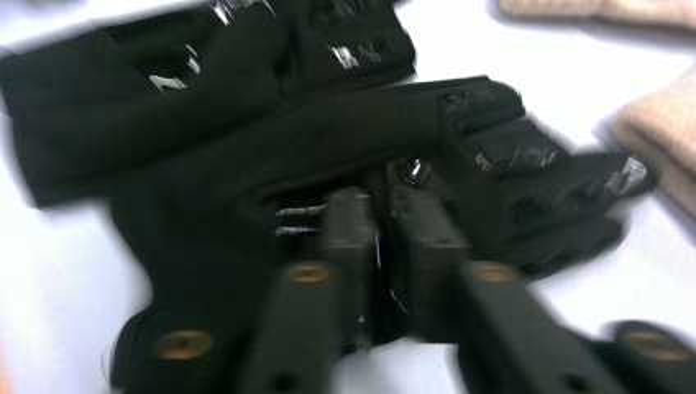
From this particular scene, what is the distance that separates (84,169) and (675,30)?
0.315m

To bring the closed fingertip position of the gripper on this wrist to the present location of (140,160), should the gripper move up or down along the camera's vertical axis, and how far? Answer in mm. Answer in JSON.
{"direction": "up", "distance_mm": 22}

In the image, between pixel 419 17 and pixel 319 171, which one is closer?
pixel 319 171

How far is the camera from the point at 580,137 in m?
0.173

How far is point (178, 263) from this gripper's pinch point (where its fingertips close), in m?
0.071

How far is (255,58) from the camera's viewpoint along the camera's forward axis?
0.554 feet

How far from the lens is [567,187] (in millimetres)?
133

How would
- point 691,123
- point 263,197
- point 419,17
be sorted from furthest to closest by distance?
point 419,17
point 691,123
point 263,197

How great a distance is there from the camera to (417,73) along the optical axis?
0.625 feet

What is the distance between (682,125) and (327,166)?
158 millimetres

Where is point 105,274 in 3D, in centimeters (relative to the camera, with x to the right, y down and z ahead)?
(-9.8, 3.2, 14.3)

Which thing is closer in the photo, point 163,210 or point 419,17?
point 163,210

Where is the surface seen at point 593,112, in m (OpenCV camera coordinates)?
(0.125, -0.043, 0.180)

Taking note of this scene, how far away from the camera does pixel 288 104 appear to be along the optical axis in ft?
0.557

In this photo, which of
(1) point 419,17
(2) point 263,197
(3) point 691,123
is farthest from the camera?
(1) point 419,17

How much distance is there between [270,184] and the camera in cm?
13.2

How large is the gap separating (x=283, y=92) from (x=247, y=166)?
0.178 feet

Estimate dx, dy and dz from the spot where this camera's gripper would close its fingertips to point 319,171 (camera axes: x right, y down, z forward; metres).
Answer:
(-0.019, -0.016, 0.020)

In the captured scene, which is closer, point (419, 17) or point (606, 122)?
point (606, 122)

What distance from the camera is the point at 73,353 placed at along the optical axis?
0.430 feet

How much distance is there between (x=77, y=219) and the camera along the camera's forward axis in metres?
0.151

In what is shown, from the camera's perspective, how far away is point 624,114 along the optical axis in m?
0.167

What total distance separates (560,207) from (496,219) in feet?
0.091

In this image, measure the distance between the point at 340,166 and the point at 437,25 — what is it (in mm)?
127

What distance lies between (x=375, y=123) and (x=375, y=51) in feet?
0.219

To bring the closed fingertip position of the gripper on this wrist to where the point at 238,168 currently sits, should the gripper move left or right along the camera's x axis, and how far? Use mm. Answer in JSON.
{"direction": "left", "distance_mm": 50}

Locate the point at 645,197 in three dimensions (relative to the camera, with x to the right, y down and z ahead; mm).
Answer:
(134, 1, 159)
